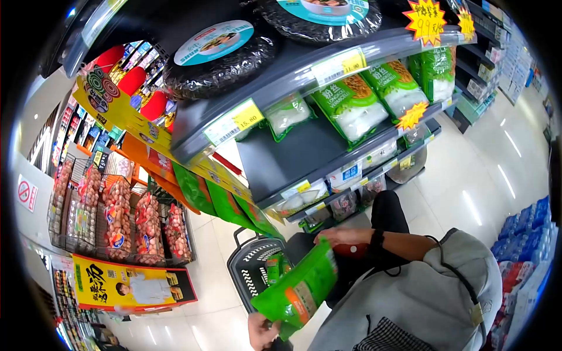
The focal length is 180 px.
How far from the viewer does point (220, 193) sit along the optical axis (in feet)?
1.073

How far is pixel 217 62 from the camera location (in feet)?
0.622

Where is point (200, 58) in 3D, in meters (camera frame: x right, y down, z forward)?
(-0.126, -0.174, 0.187)

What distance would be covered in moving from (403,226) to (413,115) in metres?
0.465

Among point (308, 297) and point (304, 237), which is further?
point (304, 237)

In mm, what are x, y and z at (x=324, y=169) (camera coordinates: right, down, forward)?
(96, -34, 493)

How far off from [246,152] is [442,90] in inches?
28.43

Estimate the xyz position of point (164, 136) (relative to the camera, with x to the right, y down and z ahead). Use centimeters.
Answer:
(-21.6, -7.8, 24.8)

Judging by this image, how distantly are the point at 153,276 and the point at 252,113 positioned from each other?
1.566 m

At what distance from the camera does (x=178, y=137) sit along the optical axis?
243 mm

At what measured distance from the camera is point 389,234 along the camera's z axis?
16.31 inches

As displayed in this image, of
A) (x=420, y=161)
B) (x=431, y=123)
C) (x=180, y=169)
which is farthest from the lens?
(x=420, y=161)

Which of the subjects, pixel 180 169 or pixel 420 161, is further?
pixel 420 161

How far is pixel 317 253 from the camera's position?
37.7 cm

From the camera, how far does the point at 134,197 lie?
5.165 feet

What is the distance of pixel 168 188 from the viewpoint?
218 millimetres

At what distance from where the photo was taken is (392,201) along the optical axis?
0.718 m

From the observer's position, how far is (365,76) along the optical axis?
446 millimetres

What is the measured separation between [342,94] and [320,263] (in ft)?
1.394

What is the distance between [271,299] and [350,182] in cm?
50.2

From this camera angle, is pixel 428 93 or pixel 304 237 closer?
pixel 428 93

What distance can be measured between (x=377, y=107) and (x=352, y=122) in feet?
0.313

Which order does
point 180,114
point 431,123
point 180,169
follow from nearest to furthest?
1. point 180,169
2. point 180,114
3. point 431,123
